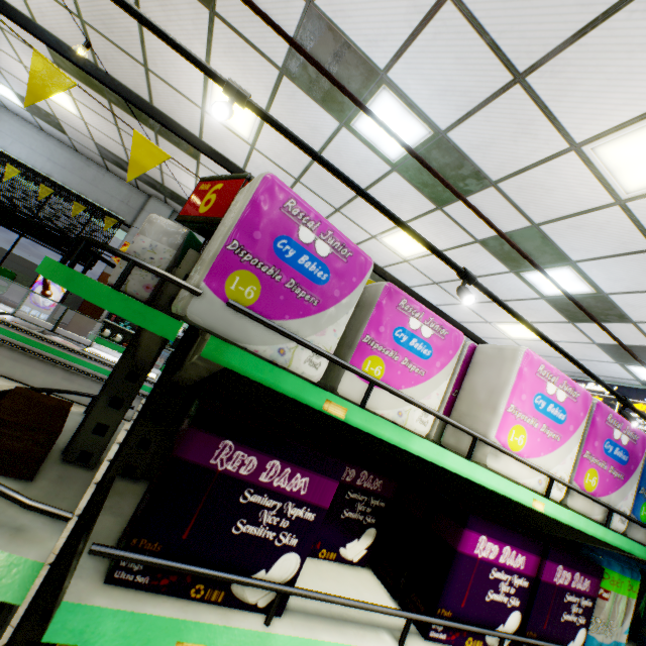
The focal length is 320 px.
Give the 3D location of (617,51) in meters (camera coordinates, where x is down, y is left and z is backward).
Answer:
(-1.96, -2.13, -2.34)

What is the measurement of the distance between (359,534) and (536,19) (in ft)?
11.7

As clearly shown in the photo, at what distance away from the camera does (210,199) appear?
127 centimetres

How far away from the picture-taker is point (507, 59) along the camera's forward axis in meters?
2.67

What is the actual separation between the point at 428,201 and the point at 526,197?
1.25 metres

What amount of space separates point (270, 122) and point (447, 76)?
200 centimetres

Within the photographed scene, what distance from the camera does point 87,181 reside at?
962 centimetres

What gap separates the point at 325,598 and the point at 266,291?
2.80 feet

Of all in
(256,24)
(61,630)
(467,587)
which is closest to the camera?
(61,630)

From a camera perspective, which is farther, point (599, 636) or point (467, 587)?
point (599, 636)

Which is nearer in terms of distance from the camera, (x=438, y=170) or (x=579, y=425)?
(x=579, y=425)

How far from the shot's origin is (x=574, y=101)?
2734 mm

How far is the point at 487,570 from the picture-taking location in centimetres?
117

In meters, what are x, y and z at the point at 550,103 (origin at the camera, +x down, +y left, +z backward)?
(-1.92, -1.99, -2.83)

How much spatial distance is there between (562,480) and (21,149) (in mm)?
13323

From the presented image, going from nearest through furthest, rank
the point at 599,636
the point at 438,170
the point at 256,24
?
the point at 599,636 → the point at 256,24 → the point at 438,170

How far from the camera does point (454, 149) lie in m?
3.70

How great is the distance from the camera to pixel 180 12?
12.0ft

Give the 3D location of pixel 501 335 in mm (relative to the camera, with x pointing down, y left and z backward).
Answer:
(311, -4387, -7953)

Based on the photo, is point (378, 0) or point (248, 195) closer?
point (248, 195)

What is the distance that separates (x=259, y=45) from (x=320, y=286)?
3970mm

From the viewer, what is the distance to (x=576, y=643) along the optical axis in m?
1.38

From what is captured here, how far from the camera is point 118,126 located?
688cm
